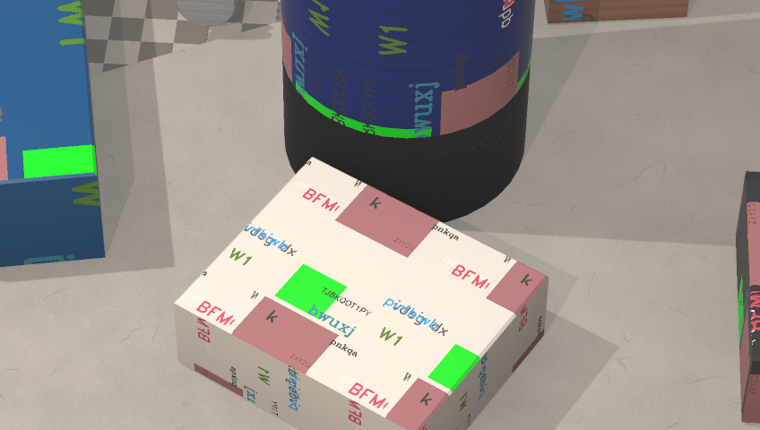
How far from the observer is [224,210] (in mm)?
850

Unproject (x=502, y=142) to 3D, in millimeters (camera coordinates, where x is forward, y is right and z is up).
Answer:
(837, 37, 22)

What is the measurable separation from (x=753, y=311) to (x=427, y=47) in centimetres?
11.9

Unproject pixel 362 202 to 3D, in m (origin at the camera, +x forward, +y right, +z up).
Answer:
(0.814, -0.005, 0.004)

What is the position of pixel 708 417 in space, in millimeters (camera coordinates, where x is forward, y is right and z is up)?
(798, 95, -59)

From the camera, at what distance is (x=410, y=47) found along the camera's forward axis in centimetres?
78.8

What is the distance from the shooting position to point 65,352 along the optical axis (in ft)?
2.665

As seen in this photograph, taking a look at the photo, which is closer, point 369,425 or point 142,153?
point 369,425

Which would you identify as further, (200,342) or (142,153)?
(142,153)

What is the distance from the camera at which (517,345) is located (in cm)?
80.0

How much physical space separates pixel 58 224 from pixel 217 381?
2.71 inches

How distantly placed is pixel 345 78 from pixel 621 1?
133 mm

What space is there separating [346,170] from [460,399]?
9.2cm

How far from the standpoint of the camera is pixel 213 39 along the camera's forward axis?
902 millimetres

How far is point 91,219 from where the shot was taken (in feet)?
2.696

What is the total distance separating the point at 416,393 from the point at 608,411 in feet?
0.214

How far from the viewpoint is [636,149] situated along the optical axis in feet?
2.849

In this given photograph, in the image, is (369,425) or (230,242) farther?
(230,242)

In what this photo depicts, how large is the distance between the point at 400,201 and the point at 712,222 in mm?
102

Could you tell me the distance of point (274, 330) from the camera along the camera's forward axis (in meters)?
0.782

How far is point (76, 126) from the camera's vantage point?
2.690 feet
